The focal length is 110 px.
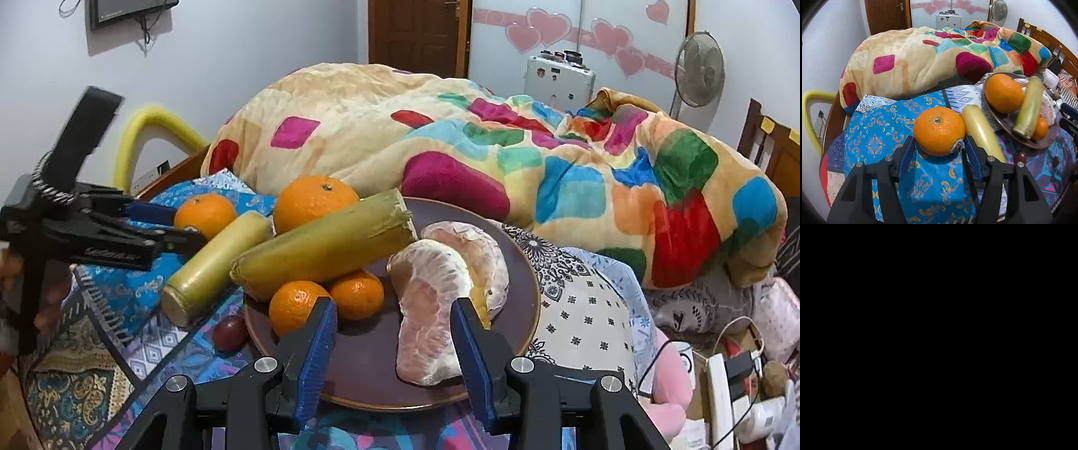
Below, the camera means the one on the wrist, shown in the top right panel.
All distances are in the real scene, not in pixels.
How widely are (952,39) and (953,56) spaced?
343 mm

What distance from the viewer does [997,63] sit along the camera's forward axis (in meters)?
0.403

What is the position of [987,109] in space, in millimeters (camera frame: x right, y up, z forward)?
(81, 2, 171)

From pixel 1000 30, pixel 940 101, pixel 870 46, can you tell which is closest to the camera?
pixel 940 101

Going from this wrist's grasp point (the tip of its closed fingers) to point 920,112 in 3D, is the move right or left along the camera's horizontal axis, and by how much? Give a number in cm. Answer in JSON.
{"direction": "left", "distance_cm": 3.2}

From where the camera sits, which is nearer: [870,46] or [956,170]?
[956,170]

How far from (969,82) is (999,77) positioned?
0.843ft

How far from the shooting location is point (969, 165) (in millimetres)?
122

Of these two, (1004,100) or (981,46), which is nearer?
(1004,100)

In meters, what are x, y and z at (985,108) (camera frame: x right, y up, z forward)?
(0.078, 0.004, 0.173)

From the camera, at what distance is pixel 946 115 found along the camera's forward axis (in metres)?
0.117

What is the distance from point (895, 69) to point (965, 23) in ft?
6.170

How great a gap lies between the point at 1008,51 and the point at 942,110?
0.587 m

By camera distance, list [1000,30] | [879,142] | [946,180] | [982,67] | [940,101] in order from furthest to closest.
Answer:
[1000,30]
[982,67]
[940,101]
[879,142]
[946,180]

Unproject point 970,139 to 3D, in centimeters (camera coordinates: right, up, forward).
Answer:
(3.1, -3.0, 10.6)

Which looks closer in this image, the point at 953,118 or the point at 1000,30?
the point at 953,118

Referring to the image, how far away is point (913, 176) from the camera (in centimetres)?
11.3

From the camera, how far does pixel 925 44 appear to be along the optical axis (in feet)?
1.257

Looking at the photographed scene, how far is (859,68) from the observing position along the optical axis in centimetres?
34.3

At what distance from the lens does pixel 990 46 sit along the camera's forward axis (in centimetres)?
44.4

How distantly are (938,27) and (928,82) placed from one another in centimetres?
141.7

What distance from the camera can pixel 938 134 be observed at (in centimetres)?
10.6

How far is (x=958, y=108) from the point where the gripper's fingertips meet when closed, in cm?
6.9

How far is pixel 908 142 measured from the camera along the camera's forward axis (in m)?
0.102

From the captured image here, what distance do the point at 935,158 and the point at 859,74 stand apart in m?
0.467

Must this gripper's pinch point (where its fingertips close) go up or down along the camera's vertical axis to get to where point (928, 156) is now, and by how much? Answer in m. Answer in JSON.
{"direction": "down", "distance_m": 0.024}

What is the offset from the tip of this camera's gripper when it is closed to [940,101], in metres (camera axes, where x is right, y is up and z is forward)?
(0.000, 0.051, 0.058)
